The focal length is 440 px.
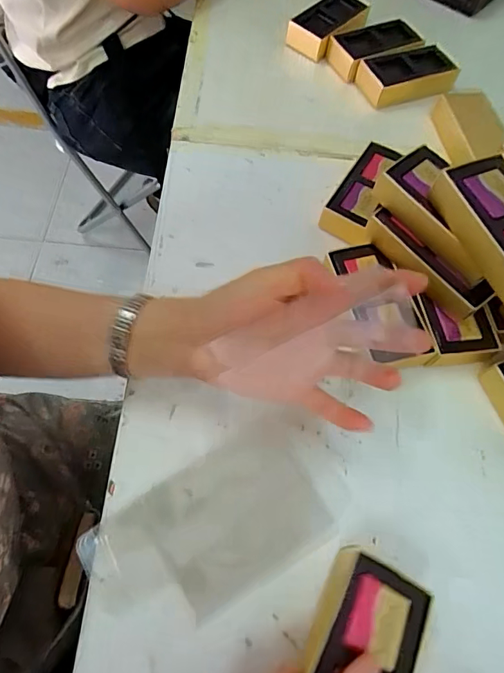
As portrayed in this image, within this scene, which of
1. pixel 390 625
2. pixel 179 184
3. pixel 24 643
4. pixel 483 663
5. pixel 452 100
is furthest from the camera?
pixel 452 100

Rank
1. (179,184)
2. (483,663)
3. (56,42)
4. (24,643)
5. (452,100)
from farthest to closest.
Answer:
(56,42)
(452,100)
(179,184)
(24,643)
(483,663)

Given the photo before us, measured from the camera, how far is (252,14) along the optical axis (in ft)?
1.967

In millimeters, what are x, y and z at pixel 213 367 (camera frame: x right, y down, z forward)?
(-25, 19, 283)

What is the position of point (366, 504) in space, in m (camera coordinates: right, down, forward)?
(0.085, 0.124, 0.345)

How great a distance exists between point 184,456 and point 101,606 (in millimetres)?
108

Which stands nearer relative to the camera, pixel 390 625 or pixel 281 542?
pixel 390 625

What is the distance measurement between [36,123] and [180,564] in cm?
168.9

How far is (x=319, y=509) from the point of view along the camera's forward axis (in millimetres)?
341

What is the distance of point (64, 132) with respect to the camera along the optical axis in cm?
84.3

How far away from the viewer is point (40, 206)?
5.175ft

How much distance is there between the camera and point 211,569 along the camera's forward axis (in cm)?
32.2

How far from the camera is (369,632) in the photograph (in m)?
0.278

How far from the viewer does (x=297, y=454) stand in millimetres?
354

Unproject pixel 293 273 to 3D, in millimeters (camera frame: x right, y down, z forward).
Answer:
(24, -38, 262)

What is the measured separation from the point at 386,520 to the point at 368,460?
0.043 meters

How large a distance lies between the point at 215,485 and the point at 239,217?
262mm

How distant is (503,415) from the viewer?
0.370 m

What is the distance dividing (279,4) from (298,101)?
0.189 meters

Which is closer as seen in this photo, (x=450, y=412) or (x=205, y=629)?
(x=205, y=629)

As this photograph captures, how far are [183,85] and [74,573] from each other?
1.745ft

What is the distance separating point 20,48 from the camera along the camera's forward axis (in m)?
0.738

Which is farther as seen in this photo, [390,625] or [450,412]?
[450,412]
